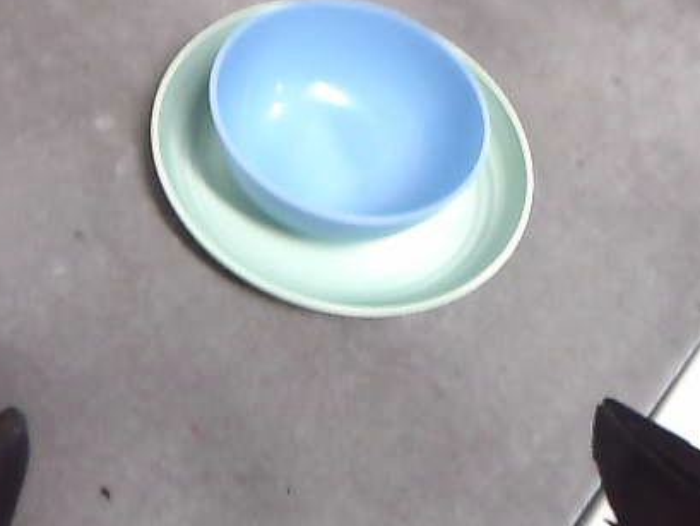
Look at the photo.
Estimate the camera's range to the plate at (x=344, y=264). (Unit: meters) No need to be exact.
0.39 m

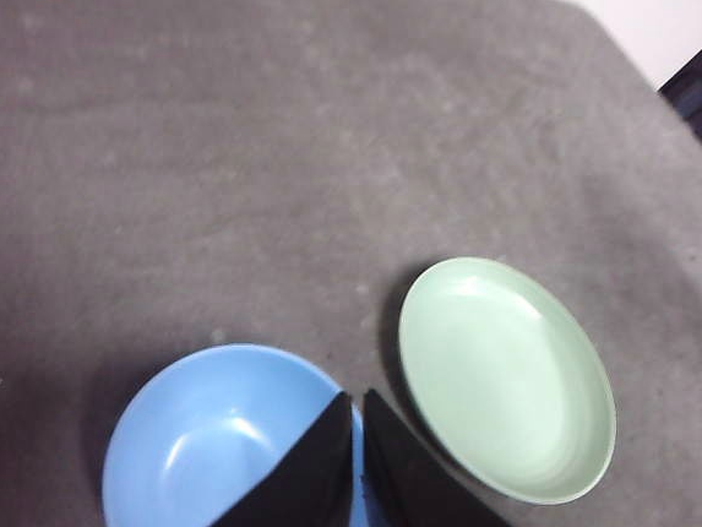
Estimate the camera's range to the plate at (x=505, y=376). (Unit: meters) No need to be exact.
0.45 m

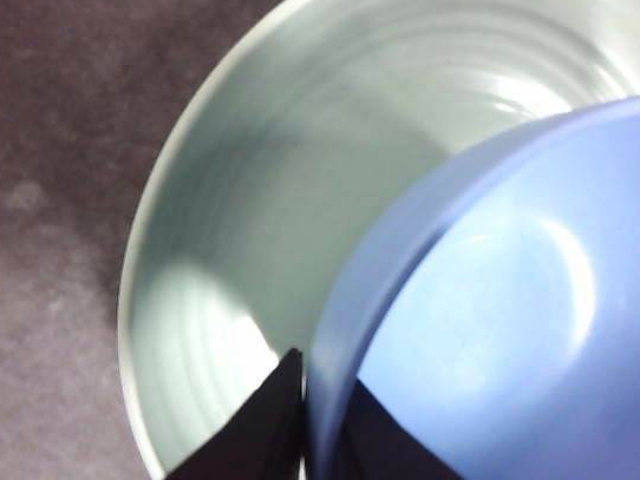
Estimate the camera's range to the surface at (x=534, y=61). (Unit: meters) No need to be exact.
0.16 m

